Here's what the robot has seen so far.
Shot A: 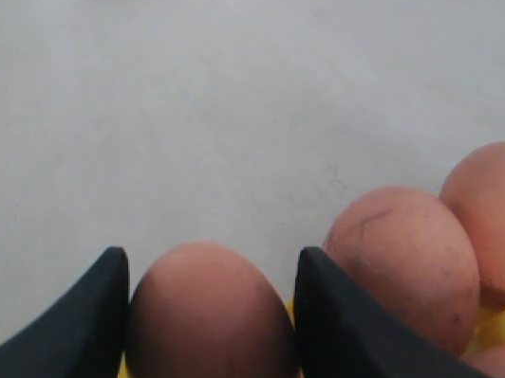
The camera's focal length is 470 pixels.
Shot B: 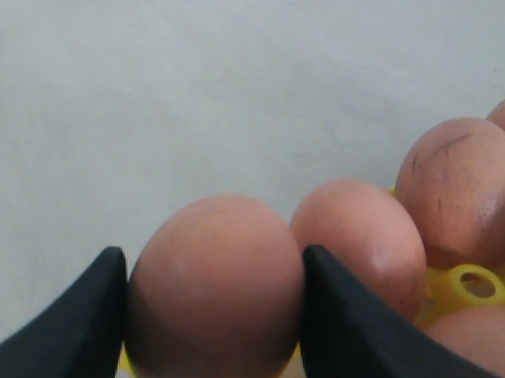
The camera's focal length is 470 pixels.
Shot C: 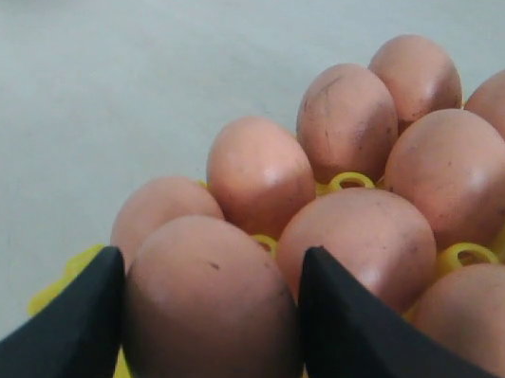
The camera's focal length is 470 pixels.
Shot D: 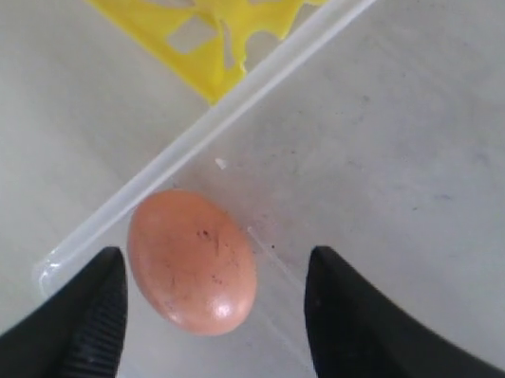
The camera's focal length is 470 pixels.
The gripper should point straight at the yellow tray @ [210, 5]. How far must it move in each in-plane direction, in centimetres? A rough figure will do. 0 to the left, 6 up
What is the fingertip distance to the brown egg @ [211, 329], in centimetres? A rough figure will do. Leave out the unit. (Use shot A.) 2
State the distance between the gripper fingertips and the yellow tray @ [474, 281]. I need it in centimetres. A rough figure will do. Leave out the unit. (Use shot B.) 8
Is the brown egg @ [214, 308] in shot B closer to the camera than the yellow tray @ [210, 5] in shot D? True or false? True
